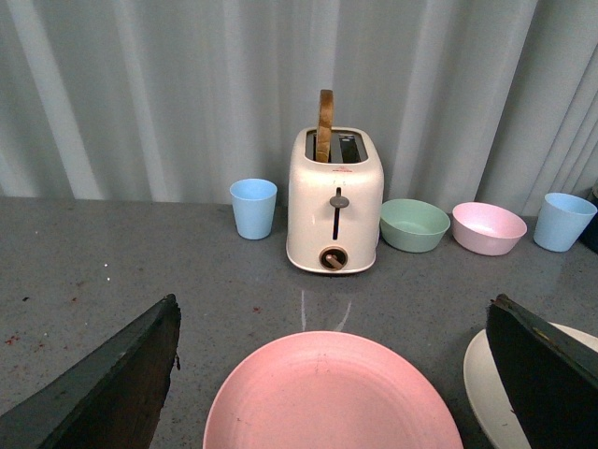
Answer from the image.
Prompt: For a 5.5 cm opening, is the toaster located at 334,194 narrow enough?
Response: no

